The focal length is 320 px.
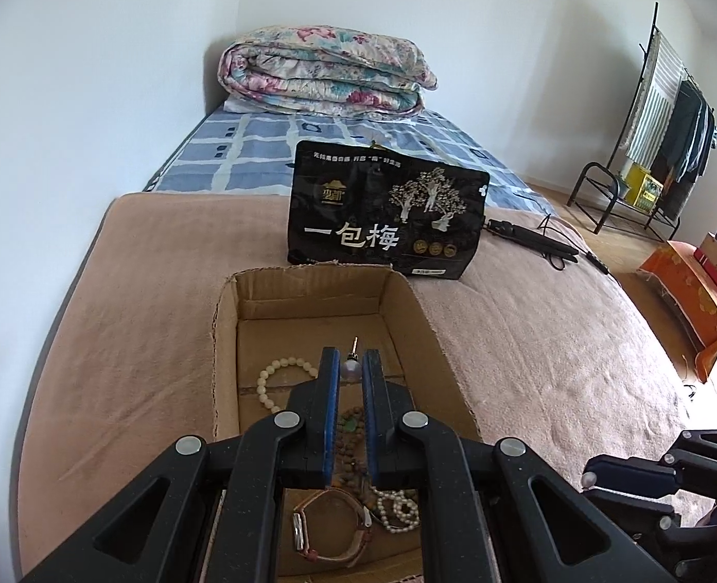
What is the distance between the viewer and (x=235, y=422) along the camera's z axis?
0.728ft

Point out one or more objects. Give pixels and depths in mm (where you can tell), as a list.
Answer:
- folded floral quilt (327, 73): 852 mm
- pearl string (399, 511)
- black folded stand (532, 241): 524 mm
- black snack bag (383, 215): 358 mm
- cream bead bracelet (268, 381)
- open cardboard box (225, 344): 239 mm

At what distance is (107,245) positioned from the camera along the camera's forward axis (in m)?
0.33

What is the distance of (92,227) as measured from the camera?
0.33 metres

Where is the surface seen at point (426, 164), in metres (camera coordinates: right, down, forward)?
(0.077, -0.141, 0.329)

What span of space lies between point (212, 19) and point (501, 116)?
156.4 cm

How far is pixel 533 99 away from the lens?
1.43 meters

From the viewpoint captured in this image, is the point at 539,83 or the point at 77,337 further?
the point at 539,83

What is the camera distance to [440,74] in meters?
1.30

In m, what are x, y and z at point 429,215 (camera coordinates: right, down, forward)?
(0.086, -0.090, 0.367)

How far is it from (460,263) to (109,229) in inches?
19.38

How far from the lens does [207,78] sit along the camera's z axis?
76.9cm

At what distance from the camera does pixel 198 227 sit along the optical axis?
15.62 inches

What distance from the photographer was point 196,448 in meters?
0.07

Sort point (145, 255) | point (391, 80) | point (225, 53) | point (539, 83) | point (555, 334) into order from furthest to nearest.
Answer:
1. point (539, 83)
2. point (391, 80)
3. point (225, 53)
4. point (555, 334)
5. point (145, 255)

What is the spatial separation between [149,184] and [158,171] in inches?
2.64

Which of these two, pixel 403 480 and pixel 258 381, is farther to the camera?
pixel 258 381

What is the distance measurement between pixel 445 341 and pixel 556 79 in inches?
78.55
